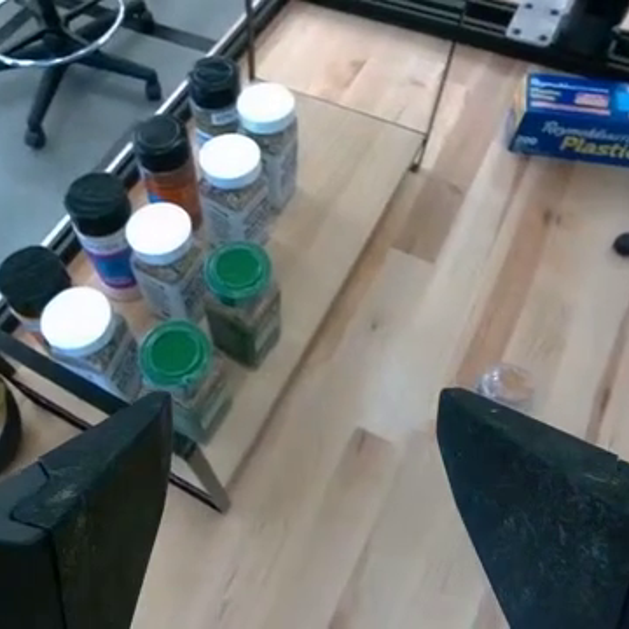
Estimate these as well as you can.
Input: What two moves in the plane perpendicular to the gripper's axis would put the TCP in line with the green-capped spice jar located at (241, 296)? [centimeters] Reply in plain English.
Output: In the gripper's own frame, pointing the fingers straight at the green-capped spice jar located at (241, 296) calls for a shift of 1.5 centimetres left and 5.3 centimetres down.
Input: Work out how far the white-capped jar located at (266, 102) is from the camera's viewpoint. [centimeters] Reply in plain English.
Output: The scene depth at the white-capped jar located at (266, 102) is 44.1 centimetres.
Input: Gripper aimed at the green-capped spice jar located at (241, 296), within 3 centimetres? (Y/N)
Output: N
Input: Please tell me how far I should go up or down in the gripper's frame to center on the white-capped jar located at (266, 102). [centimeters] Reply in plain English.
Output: For the arm to point straight at the white-capped jar located at (266, 102), its up/down shift in the end effector's frame is 6.4 centimetres up.
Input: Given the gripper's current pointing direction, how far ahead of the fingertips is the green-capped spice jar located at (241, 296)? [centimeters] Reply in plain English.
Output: The approach depth from the fingertips to the green-capped spice jar located at (241, 296) is about 24.6 centimetres.
